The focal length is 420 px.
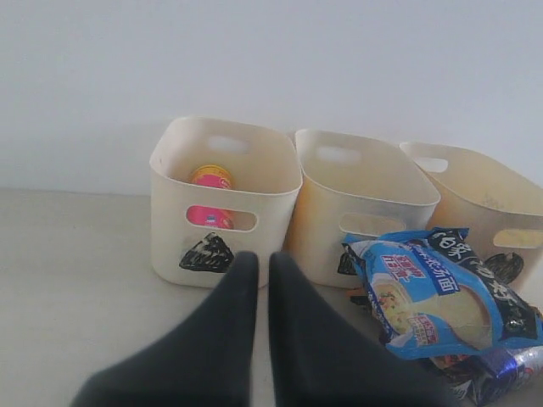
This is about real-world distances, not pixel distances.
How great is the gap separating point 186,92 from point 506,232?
478 mm

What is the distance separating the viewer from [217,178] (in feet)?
2.03

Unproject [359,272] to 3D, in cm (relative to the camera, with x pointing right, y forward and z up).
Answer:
(10.1, 46.9, -9.9)

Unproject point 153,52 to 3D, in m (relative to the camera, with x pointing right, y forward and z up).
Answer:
(-0.159, 0.578, 0.182)

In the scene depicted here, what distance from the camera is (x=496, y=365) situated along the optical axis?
40.8cm

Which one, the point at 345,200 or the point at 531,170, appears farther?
the point at 531,170

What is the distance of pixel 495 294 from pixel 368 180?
0.32 metres

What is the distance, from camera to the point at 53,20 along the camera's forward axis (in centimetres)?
54.2

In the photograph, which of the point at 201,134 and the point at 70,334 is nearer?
the point at 70,334

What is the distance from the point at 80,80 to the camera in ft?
1.91

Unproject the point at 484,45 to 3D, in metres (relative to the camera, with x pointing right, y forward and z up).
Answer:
(0.328, 0.641, 0.212)

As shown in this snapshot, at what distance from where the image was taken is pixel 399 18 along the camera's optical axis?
60.1 cm

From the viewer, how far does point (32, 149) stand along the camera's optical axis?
0.61 meters

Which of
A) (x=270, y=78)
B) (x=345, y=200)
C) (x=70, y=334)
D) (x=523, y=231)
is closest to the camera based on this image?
(x=70, y=334)

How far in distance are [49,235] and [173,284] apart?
184 mm

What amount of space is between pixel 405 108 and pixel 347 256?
298 millimetres

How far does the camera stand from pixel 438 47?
2.075 ft

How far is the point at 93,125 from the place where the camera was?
0.61m

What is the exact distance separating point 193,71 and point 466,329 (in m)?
0.46

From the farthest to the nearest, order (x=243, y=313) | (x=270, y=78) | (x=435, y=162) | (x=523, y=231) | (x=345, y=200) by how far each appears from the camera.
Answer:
1. (x=435, y=162)
2. (x=270, y=78)
3. (x=523, y=231)
4. (x=345, y=200)
5. (x=243, y=313)

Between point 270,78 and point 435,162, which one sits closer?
point 270,78

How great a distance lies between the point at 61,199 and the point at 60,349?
29.2 centimetres

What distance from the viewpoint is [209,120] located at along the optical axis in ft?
2.09
